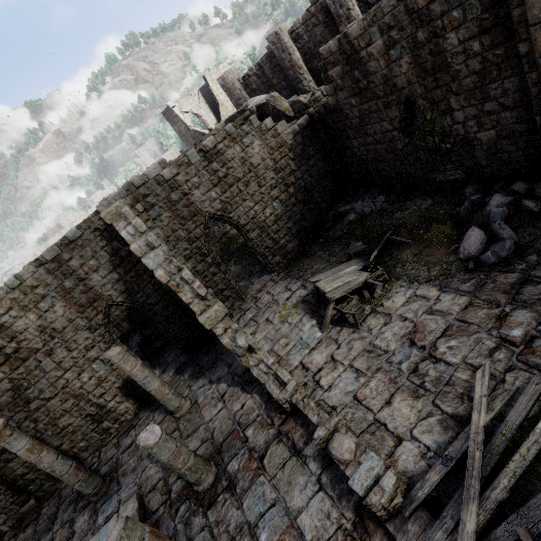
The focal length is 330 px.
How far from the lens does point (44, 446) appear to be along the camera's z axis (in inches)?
411

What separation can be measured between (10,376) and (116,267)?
5.14m

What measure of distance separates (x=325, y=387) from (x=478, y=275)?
16.8ft

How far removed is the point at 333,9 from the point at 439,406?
21379 mm

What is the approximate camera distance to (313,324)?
1139cm

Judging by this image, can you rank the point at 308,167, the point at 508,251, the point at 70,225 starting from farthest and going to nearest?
the point at 70,225 → the point at 308,167 → the point at 508,251

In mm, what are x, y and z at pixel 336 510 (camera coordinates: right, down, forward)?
(1287, 4629, 6333)

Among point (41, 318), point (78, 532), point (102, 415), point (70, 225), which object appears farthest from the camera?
point (70, 225)

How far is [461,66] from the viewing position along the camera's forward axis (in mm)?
8732

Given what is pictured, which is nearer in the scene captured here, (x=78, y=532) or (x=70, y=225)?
(x=78, y=532)

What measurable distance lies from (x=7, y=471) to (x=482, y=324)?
54.6 ft

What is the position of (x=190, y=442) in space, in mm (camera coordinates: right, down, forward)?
(-2482, 5379, 10515)

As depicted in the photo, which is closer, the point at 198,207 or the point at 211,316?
the point at 211,316

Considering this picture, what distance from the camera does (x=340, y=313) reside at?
35.2 ft

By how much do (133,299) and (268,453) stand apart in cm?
818

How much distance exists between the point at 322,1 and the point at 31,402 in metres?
24.4

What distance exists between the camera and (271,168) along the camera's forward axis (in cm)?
1487

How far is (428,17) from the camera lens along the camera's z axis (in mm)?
8516

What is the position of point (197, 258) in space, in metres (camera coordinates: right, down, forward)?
(-3.06, -0.53, 14.16)

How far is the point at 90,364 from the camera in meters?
13.2

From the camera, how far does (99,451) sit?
13.5m

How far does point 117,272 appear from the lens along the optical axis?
13.1 m

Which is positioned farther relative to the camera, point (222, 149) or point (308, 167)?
point (308, 167)
